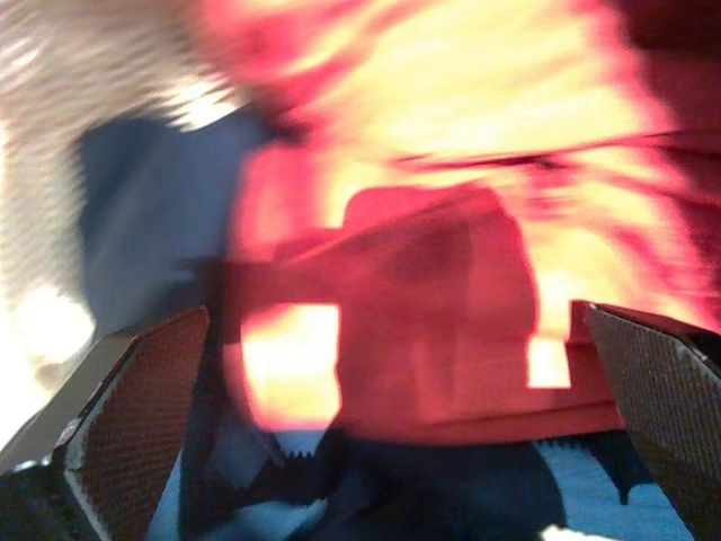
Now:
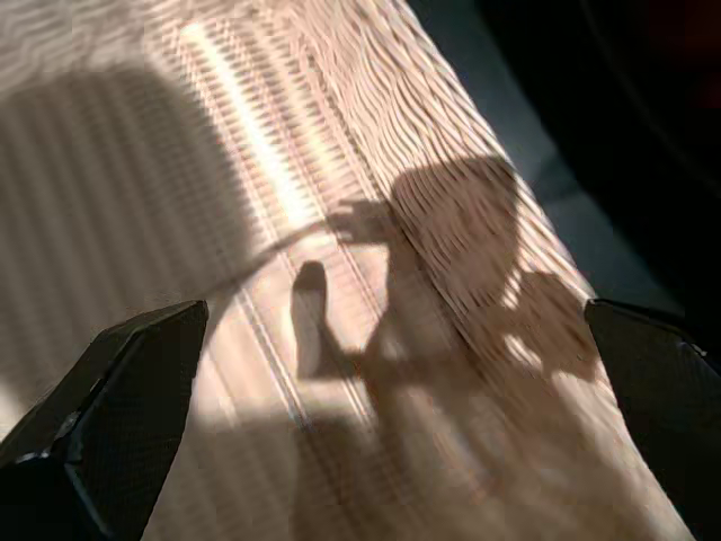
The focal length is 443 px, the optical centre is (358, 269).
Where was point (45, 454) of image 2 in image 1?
on the gripper
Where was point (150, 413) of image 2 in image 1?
on the gripper
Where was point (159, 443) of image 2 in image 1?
on the gripper
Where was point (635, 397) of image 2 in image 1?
on the gripper
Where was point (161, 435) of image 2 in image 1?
on the gripper
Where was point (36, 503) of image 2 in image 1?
on the gripper
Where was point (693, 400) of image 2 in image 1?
on the gripper
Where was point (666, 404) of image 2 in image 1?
on the gripper
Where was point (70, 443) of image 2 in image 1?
on the gripper
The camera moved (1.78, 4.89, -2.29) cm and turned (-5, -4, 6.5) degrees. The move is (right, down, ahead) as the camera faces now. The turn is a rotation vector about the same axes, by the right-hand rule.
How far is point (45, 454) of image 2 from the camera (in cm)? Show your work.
Match in image 1: it moves with the camera, so can't triangulate
Depth by eye: about 5.6 cm
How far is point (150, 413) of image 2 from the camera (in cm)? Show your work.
Match in image 1: it moves with the camera, so can't triangulate
Depth by eye: about 7.8 cm
